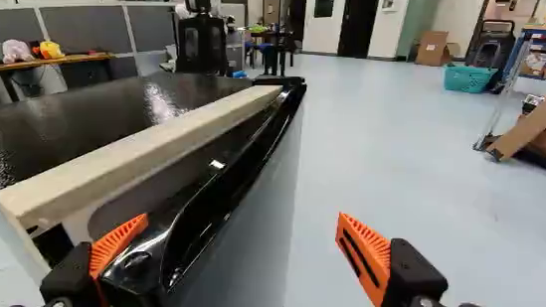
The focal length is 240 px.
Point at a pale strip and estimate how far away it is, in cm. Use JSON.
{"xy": [143, 158], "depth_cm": 22.5}
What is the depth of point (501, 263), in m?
1.01
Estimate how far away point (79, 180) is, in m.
0.18
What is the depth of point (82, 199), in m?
0.18
